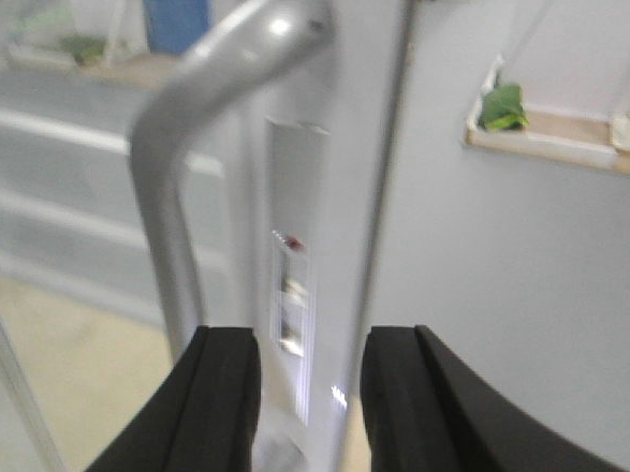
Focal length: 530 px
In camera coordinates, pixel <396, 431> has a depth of 8.7 cm.
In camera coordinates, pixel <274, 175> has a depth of 26.1 cm.
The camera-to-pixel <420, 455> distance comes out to 8.3 cm.
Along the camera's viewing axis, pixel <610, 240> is 176.4 cm out.
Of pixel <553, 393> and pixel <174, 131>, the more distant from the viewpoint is pixel <553, 393>.
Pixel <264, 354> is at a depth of 32.3 cm.
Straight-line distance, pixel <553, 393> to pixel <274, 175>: 121.3 cm.
